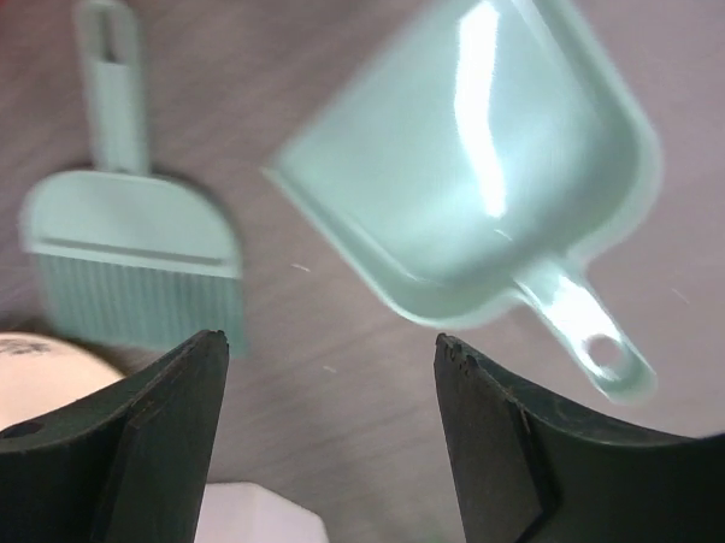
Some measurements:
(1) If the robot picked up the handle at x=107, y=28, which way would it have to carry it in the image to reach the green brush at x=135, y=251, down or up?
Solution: Down
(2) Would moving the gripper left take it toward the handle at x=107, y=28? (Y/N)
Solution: Y
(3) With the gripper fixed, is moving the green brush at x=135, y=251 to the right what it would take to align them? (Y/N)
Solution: Y
